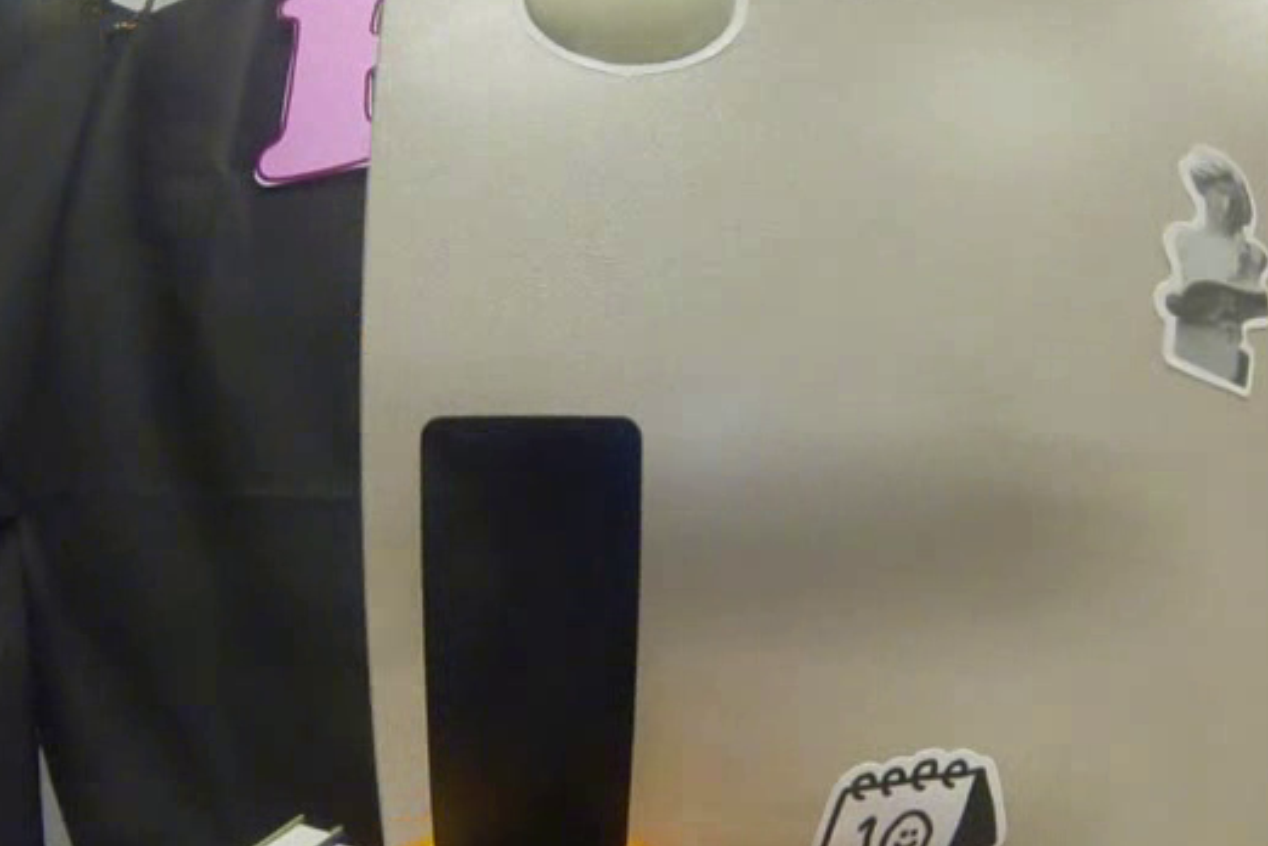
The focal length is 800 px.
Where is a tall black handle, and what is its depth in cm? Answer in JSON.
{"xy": [530, 638], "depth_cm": 11.2}
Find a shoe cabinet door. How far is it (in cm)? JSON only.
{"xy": [916, 419], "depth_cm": 13.2}
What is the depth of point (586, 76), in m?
0.131
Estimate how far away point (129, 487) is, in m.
0.755
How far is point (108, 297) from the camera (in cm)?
75.8
